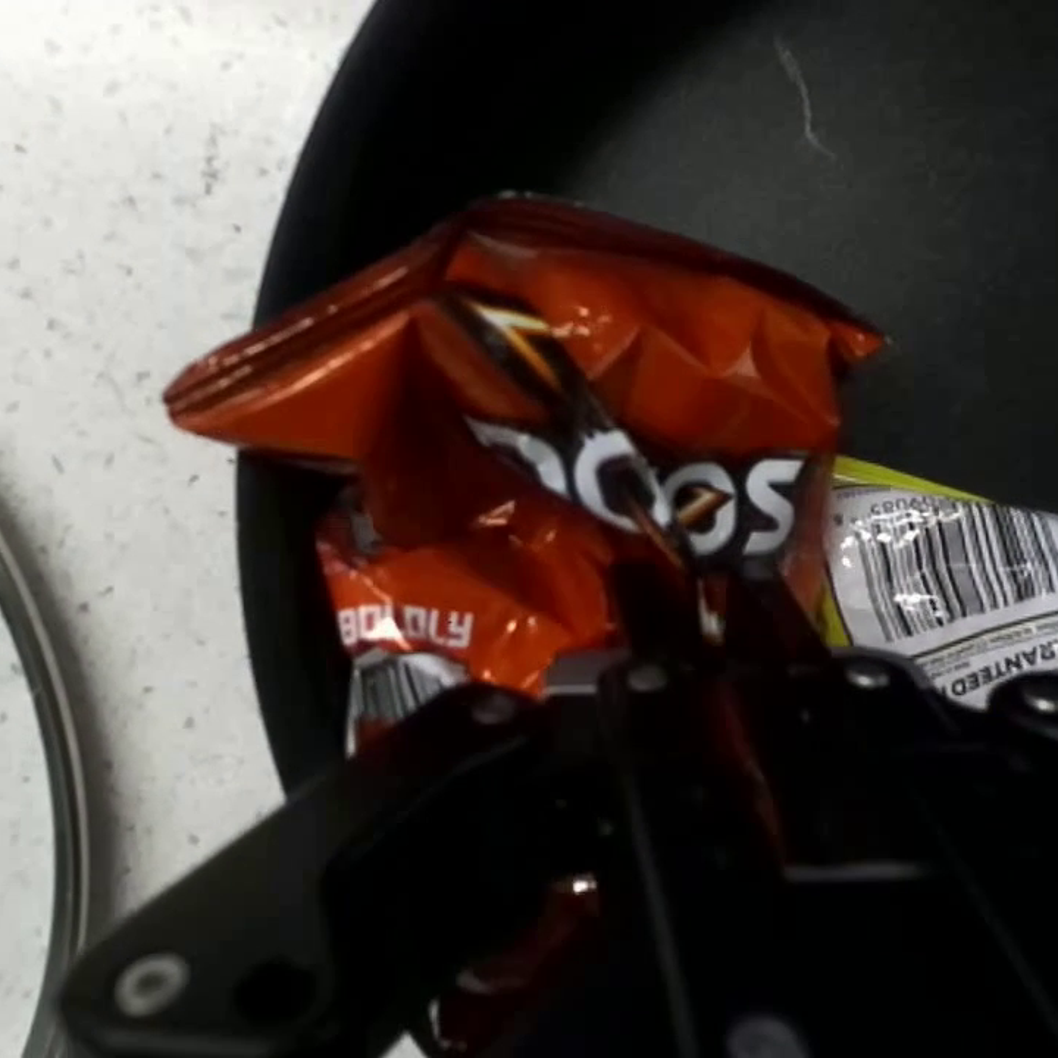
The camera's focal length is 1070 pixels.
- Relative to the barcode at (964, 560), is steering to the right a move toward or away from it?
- toward
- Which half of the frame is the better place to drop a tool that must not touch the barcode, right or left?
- left
